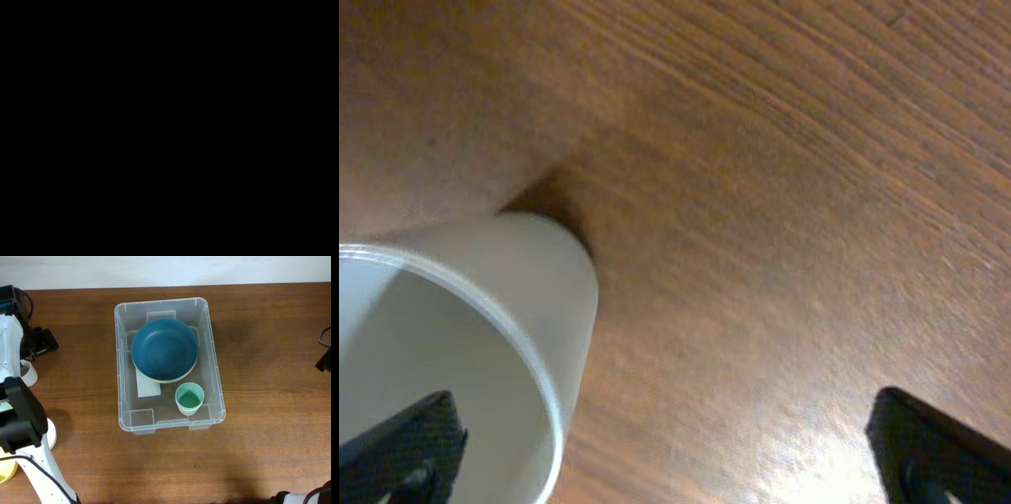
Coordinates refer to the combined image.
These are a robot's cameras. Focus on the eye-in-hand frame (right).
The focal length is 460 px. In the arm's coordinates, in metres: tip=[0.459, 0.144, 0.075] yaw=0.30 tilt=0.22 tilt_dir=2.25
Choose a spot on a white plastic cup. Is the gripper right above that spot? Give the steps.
White plastic cup: pixel (503, 308)
Where the gripper would land: (685, 288)
Gap right in the picture ≈ -0.034 m
Gap up in the picture ≈ 0.022 m, ignoring height (the point only appears below the landing spot because of the viewpoint)
Picture right, in the arm's axes = (cos(yaw), sin(yaw)) = (cos(0.30), sin(0.30)) = (0.955, 0.296)
Picture up, in the arm's axes = (-sin(yaw), cos(yaw)) = (-0.296, 0.955)
Move = gap right × picture right + gap up × picture up = -0.034 × (0.955, 0.296) + 0.022 × (-0.296, 0.955) = (-0.039, 0.011) m
New position = tip + move = (0.459, 0.144) + (-0.039, 0.011) = (0.420, 0.155) m
Length of the move = √((-0.039)² + 0.011²) = 0.041 m
Lined up (within 0.02 m)? 0.041 ≥ 0.02, so no
